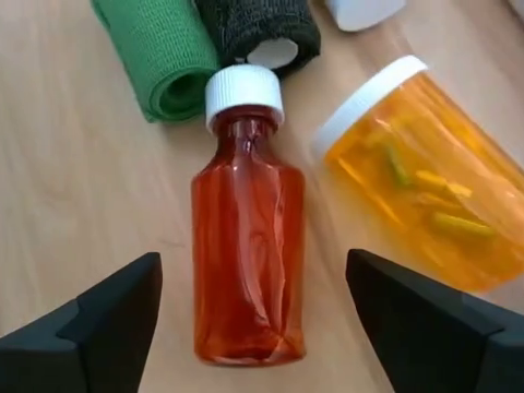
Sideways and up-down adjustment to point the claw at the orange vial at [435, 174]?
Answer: Right by 5.2 cm and up by 2.8 cm.
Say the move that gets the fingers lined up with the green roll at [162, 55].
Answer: Left by 3.0 cm and up by 6.1 cm.
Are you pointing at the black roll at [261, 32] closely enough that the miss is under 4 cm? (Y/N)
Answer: N.
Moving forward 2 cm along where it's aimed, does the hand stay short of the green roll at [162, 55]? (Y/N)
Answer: Y.
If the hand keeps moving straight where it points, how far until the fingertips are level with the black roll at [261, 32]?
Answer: Approx. 3.5 cm.
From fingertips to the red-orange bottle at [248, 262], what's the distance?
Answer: Approx. 0.5 cm.
